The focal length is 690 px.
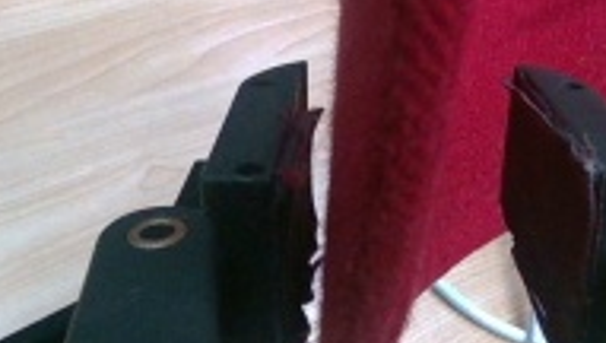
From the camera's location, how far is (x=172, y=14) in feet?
1.213

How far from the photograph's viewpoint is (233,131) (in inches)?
3.32

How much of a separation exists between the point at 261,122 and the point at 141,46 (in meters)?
0.278

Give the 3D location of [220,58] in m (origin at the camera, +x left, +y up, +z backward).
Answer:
(0.042, 0.059, -0.355)

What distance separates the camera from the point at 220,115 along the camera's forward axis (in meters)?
0.327

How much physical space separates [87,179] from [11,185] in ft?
0.092

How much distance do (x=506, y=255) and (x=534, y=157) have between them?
0.753ft

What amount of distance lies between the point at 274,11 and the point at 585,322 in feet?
1.103

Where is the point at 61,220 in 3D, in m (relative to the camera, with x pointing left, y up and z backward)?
(0.091, -0.018, -0.271)

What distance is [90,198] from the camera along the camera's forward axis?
28.1 centimetres

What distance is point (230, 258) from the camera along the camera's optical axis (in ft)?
0.257

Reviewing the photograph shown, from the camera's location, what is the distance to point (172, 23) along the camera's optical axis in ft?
1.196

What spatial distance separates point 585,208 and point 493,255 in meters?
0.241

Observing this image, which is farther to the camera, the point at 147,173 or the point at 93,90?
the point at 93,90

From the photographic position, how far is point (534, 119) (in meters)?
0.091

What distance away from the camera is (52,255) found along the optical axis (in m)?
0.261

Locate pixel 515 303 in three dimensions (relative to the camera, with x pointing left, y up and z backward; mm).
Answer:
(-90, -55, -293)

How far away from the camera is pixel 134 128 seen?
1.019 feet

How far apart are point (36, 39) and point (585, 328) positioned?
1.024 ft
